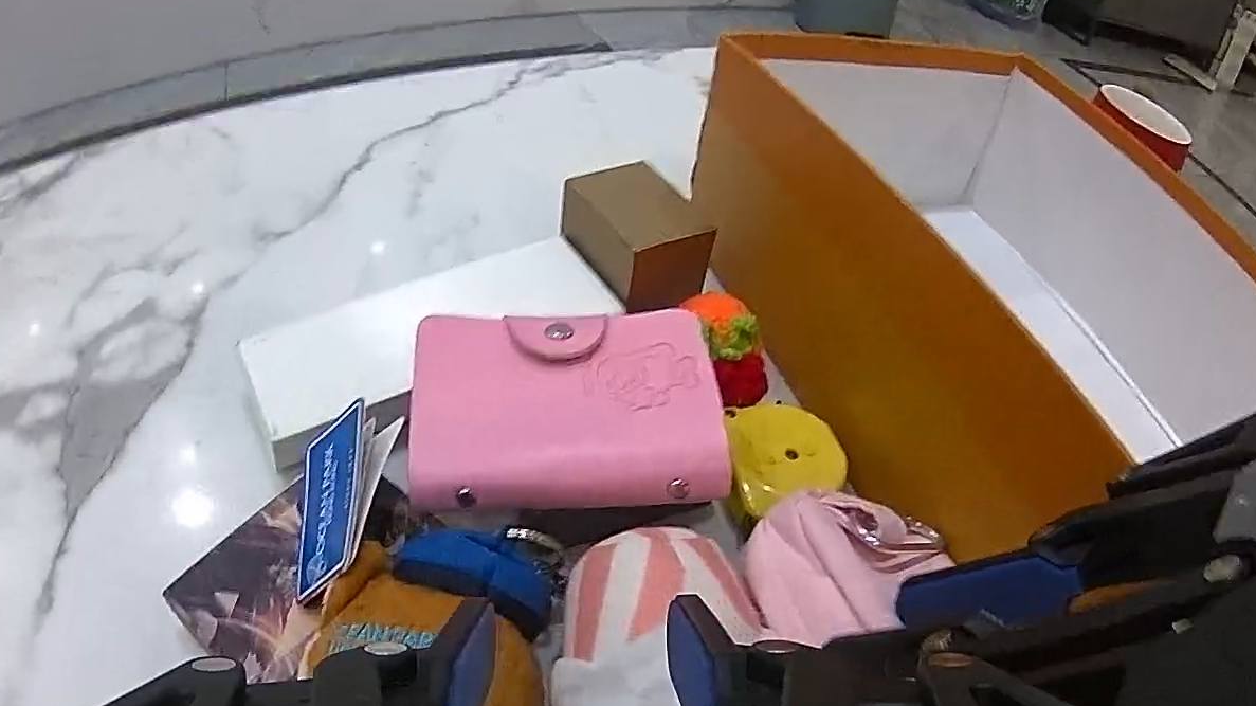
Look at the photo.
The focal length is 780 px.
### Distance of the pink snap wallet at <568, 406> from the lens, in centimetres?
24.5 cm

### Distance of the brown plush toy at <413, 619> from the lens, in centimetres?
18.8 cm

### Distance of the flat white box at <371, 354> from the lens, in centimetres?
28.8 cm

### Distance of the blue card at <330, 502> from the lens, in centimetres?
22.4 cm

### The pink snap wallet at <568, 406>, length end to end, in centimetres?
9.9 cm

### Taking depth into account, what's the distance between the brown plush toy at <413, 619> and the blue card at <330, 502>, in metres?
0.055 m

